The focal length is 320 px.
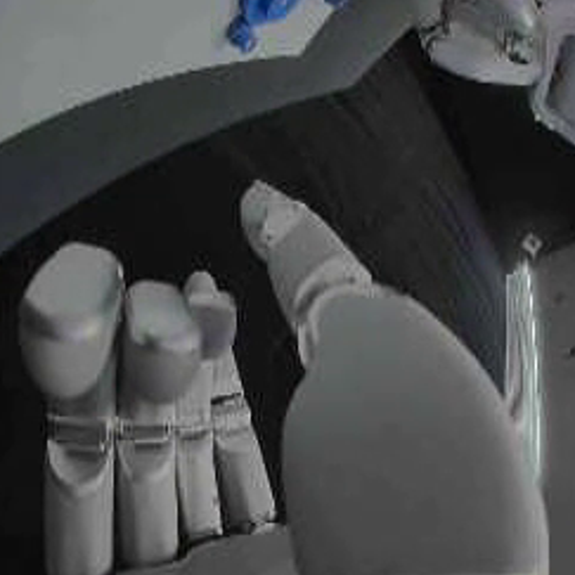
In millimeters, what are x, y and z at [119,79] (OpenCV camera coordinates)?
(-113, -119, 187)

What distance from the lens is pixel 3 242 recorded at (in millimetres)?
202

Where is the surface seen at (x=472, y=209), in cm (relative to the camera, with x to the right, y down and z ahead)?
(135.0, -49.3, 211.3)

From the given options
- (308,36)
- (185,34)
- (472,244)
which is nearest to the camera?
(185,34)

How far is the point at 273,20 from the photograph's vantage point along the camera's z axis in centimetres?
23.2

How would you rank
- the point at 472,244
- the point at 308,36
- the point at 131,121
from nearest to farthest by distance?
the point at 131,121
the point at 308,36
the point at 472,244

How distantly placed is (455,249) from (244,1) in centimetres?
188.3

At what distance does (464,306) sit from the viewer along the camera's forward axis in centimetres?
170.4

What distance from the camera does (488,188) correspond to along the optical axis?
2176mm

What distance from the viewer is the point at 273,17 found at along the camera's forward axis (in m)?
0.227

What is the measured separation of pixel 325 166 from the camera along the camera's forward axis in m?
1.227

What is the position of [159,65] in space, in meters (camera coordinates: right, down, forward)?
(-0.094, -0.137, 0.210)

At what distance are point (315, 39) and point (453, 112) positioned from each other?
221.4 centimetres

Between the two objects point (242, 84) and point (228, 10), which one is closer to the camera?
point (228, 10)

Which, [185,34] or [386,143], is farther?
[386,143]

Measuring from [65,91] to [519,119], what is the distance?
259.3cm

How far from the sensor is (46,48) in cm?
12.0

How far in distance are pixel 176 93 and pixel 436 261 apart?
1605 millimetres

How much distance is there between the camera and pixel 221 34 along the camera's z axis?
0.234 metres

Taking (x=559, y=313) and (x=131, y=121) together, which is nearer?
(x=131, y=121)

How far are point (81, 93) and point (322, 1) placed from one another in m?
0.257

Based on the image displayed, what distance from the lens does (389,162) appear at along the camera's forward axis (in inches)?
60.01

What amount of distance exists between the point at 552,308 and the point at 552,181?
0.770 meters
